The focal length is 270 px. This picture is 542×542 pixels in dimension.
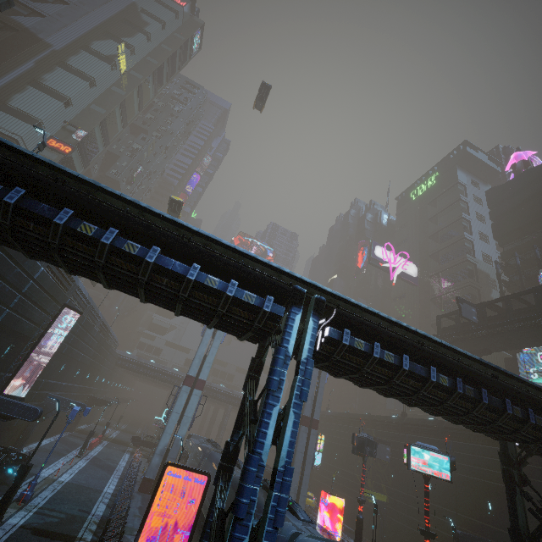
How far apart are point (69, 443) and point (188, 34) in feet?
258

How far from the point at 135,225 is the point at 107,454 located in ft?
123

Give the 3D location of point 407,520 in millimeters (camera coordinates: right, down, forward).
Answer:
(14904, 27178, 29531)

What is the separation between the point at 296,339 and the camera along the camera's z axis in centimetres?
1048

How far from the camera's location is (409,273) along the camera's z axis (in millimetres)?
65062

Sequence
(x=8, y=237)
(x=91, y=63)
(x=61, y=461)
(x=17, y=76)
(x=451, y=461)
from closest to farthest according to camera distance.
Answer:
(x=8, y=237) < (x=451, y=461) < (x=61, y=461) < (x=17, y=76) < (x=91, y=63)

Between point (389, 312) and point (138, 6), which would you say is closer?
point (138, 6)

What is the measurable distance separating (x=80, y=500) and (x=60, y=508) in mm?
2183

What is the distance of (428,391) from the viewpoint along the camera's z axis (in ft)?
35.0

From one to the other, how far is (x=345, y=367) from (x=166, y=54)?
69.6 meters

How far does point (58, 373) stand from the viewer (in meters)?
26.5

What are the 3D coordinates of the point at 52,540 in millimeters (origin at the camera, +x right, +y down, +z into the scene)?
(-10901, 13483, 13547)

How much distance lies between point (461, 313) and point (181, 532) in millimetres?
34441

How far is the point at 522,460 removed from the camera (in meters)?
13.5

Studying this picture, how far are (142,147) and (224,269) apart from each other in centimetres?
6545

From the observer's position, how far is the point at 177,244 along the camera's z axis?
8719mm

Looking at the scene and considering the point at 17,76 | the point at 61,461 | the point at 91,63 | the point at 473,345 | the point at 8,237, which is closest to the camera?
the point at 8,237

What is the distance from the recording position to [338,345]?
977 cm

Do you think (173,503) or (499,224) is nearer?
(173,503)

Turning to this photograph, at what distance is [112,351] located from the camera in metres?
43.3

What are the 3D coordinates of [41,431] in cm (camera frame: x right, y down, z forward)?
(-2441, 1703, 2877)

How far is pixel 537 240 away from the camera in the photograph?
40.7 m

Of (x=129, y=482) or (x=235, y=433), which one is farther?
(x=129, y=482)
